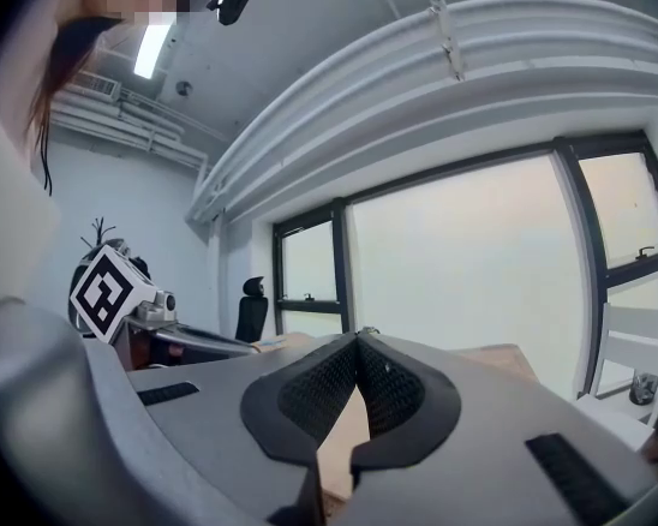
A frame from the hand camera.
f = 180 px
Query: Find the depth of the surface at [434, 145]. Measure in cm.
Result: 75.5 cm
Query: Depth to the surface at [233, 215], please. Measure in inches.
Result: 87.5 in
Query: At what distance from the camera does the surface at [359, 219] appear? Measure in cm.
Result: 142.4 cm
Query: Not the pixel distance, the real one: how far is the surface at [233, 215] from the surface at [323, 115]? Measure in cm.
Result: 185.4 cm
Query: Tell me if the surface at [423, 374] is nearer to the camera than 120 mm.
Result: Yes
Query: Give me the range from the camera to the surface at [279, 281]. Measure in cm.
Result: 197.0 cm
